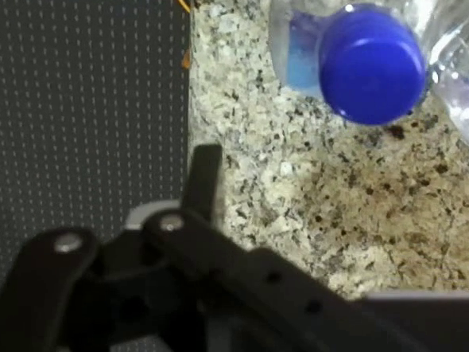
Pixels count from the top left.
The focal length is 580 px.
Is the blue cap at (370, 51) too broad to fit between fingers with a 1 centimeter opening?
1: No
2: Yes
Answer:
2
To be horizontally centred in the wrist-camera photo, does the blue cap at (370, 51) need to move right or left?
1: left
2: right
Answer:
1
